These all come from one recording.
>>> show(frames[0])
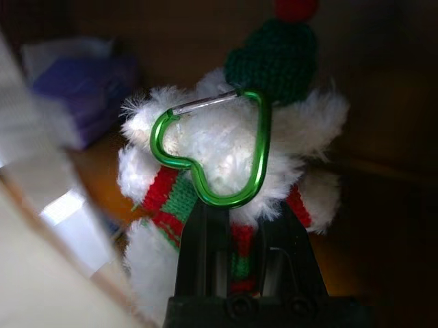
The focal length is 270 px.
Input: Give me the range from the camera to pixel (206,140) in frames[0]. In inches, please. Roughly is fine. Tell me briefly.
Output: 3 inches.
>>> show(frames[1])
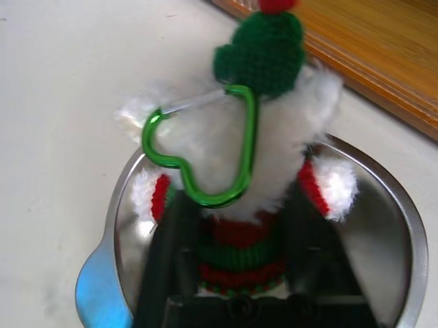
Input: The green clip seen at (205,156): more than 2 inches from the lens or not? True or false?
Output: True.
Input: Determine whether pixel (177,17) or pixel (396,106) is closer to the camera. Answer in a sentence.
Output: The closer one is pixel (396,106).
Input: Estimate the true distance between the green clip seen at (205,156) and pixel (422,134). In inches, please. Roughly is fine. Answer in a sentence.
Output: The distance is about 6 inches.
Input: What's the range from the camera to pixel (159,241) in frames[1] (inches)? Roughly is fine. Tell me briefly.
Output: Around 3 inches.
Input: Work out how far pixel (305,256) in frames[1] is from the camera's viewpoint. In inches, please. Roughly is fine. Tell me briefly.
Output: Roughly 3 inches.
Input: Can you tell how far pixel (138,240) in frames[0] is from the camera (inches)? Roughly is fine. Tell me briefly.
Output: About 4 inches.
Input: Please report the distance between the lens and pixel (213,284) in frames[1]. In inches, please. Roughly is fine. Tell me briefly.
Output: About 3 inches.
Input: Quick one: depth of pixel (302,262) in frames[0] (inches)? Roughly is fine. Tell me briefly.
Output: 3 inches.
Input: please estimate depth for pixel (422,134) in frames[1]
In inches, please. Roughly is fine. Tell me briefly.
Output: Roughly 6 inches from the viewpoint.
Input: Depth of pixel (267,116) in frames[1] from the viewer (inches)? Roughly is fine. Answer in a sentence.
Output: I'd say 3 inches.
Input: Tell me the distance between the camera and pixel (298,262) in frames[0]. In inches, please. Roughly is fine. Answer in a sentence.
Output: That's 3 inches.
